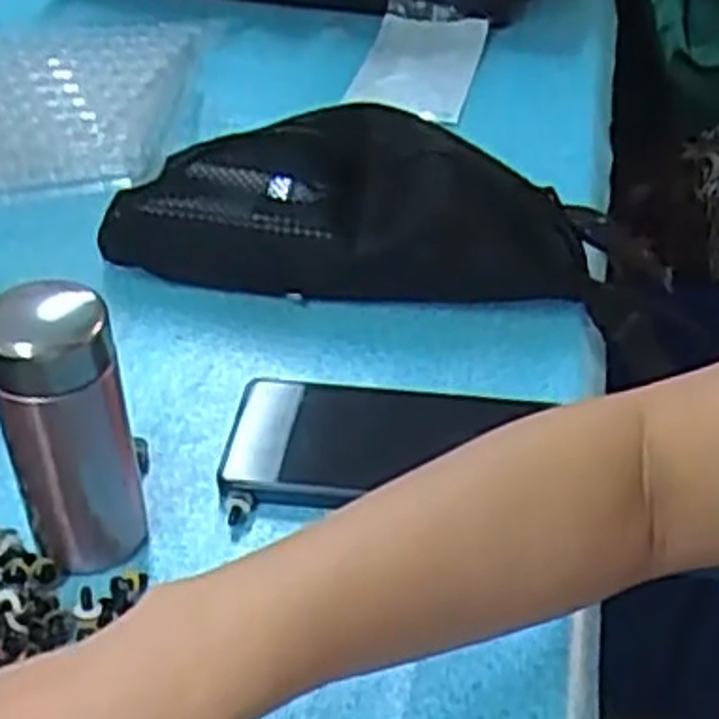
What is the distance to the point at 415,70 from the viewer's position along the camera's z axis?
92.4 centimetres

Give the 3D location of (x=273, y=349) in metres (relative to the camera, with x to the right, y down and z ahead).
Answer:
(-0.048, -0.006, 0.595)

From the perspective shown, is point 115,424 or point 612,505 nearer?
point 612,505

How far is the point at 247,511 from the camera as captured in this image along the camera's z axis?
19.59 inches

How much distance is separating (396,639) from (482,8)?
74.6 centimetres

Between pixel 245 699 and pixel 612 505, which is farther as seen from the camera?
pixel 612 505

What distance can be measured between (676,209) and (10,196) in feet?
3.830

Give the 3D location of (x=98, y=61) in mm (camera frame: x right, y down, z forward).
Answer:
(-180, -207, 738)

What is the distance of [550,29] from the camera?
1.126 meters

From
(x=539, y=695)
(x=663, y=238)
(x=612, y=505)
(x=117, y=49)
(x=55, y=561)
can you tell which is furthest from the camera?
(x=663, y=238)

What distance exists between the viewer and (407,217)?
2.025ft

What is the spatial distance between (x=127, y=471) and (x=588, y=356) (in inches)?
10.57

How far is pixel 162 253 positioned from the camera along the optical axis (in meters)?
0.626

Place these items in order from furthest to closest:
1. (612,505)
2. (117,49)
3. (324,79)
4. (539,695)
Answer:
(324,79) → (117,49) → (539,695) → (612,505)

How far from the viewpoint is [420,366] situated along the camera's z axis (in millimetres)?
587

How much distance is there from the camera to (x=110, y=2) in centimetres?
91.7

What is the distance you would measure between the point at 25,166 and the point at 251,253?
13.9 centimetres

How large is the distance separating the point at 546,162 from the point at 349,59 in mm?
266

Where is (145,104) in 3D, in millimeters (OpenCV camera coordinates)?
(-135, -161, 672)

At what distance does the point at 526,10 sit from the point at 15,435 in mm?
796

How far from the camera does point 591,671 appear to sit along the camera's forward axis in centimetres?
43.7

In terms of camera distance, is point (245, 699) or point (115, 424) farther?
point (115, 424)

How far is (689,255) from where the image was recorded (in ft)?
5.355
